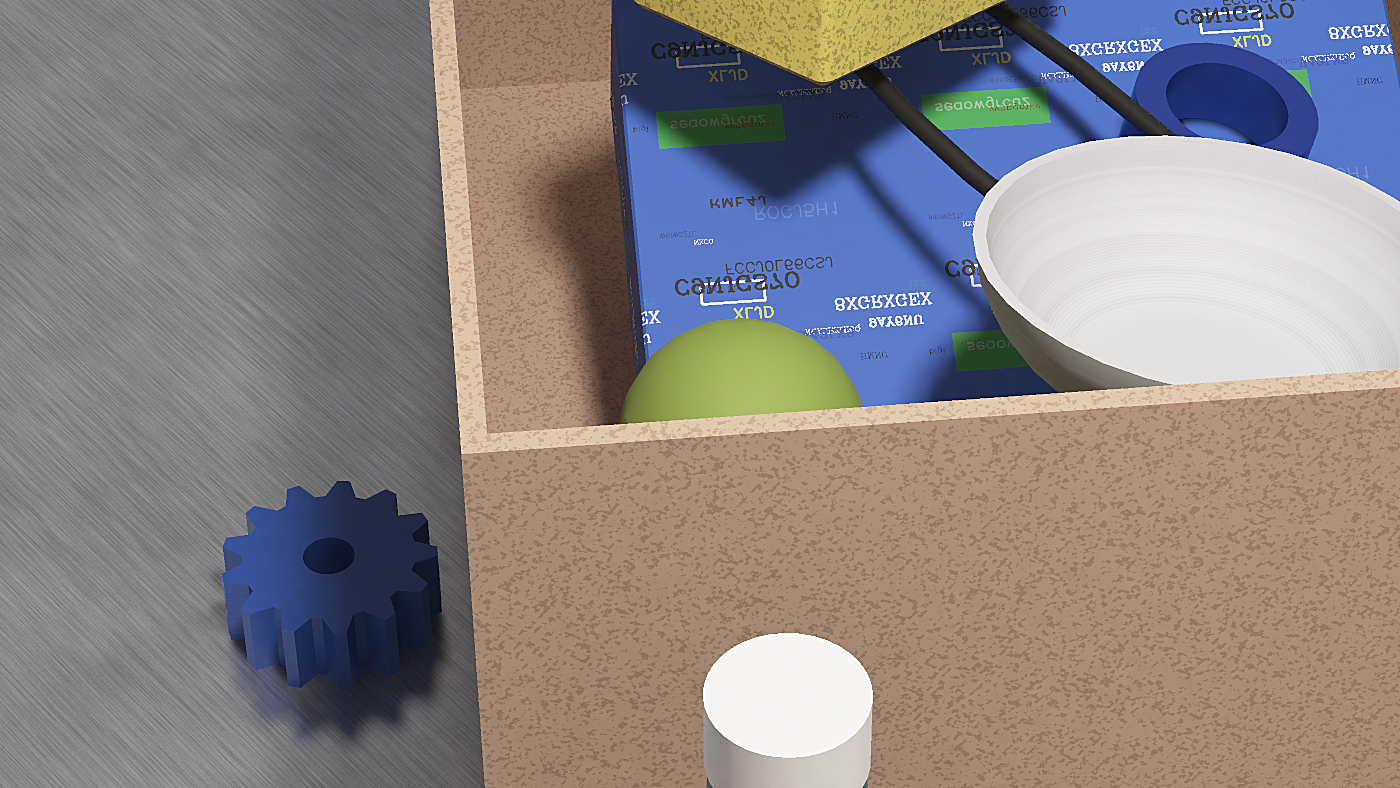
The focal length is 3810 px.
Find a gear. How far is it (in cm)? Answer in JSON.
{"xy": [331, 585], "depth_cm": 98.8}
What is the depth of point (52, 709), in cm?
98.6
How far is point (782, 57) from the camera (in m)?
0.912
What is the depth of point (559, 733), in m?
0.790
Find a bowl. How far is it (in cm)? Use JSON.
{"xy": [1189, 265], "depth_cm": 89.7}
